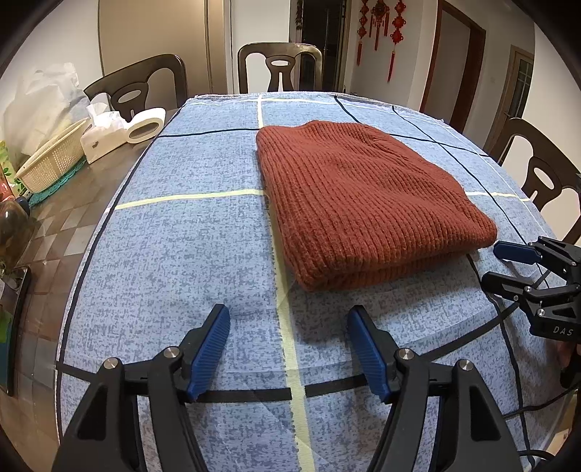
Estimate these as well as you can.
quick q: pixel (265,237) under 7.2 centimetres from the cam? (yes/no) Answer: no
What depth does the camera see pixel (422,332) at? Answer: Estimated at 11.2 centimetres.
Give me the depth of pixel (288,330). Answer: About 11.5 centimetres.
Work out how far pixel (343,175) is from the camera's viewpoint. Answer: Somewhere near 15.1 centimetres.
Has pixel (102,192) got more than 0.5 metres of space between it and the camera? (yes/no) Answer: no
